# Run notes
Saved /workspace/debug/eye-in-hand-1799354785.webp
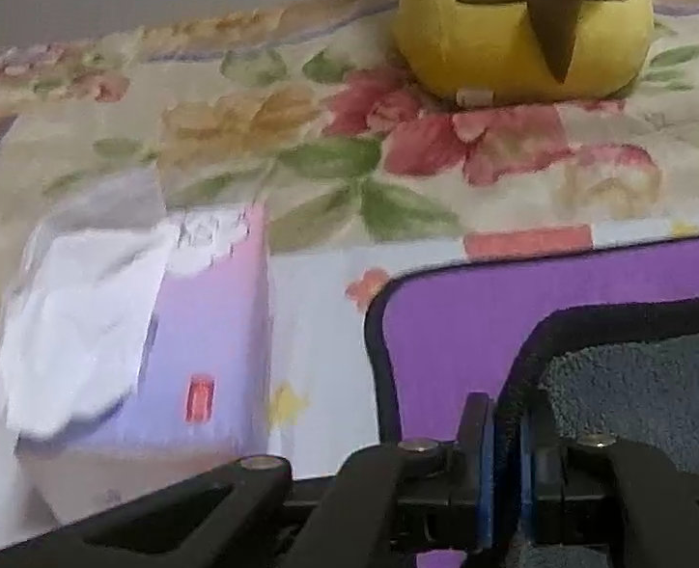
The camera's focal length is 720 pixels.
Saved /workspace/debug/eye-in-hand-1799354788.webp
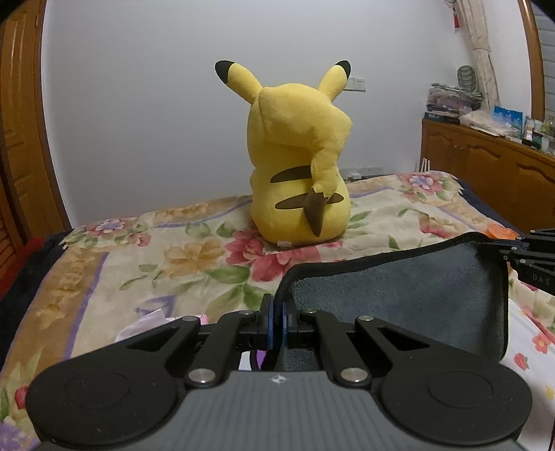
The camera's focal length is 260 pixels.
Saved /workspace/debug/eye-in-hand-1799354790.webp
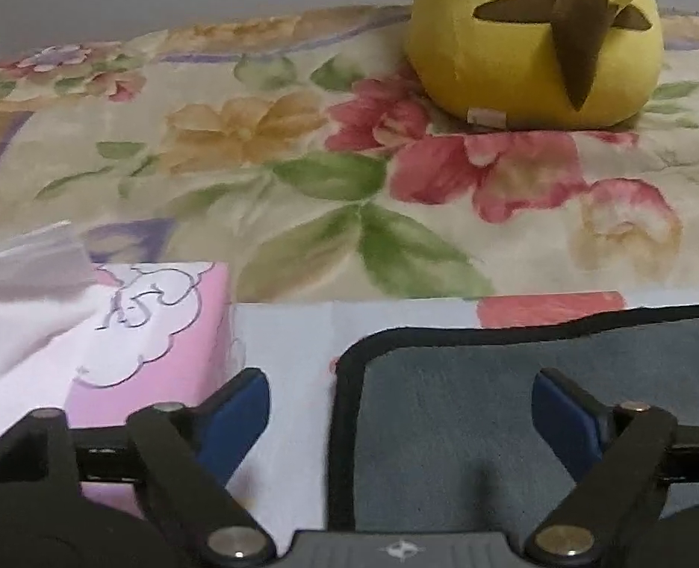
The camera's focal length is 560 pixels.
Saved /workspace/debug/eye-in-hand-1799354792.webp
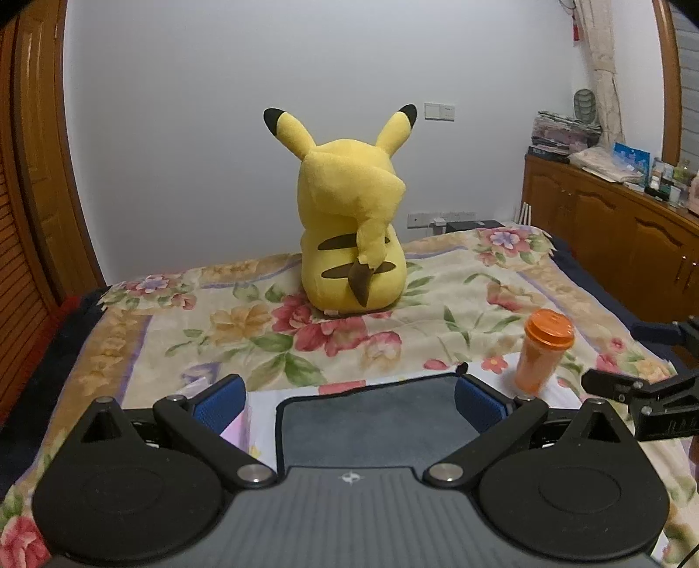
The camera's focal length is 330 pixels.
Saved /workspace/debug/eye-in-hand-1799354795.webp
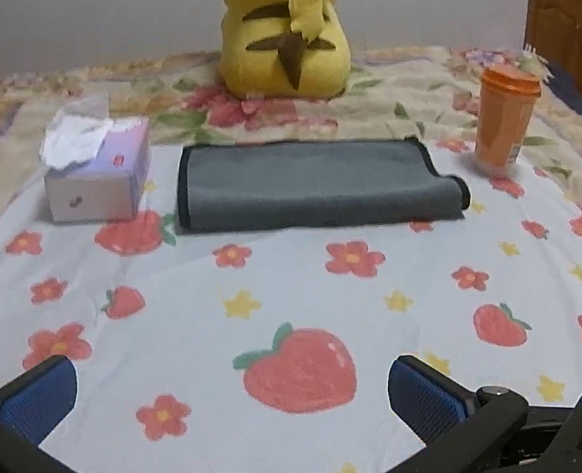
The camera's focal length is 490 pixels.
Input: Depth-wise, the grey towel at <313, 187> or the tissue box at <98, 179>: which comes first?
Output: tissue box
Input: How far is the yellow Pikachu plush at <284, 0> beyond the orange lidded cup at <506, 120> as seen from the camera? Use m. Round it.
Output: 0.20
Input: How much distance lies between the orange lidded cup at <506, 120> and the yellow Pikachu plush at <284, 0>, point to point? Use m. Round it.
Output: 0.42
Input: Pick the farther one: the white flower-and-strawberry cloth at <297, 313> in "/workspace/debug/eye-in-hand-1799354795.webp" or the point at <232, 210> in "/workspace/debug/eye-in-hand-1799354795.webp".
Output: point at <232, 210> in "/workspace/debug/eye-in-hand-1799354795.webp"
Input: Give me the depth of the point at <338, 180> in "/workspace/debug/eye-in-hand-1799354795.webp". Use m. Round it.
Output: 0.52
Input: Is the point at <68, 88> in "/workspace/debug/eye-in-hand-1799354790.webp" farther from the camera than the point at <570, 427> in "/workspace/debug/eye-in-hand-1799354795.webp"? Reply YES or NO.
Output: YES
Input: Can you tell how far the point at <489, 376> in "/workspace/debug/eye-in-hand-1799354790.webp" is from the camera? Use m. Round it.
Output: 0.22
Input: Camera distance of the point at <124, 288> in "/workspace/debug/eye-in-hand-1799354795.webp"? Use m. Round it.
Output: 0.38
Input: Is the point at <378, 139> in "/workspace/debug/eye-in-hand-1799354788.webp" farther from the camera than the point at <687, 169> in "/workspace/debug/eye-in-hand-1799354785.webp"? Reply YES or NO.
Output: YES
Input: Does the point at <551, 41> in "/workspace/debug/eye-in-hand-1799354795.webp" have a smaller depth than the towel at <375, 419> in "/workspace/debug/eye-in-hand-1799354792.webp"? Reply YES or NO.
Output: NO
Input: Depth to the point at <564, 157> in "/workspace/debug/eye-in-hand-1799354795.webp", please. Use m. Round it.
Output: 0.70
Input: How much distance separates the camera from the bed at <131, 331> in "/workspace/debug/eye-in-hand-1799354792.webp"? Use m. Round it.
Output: 0.61
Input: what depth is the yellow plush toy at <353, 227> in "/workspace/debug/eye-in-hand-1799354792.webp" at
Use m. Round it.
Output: 0.62
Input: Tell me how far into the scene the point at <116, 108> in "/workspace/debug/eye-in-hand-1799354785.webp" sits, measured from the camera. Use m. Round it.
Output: 0.66
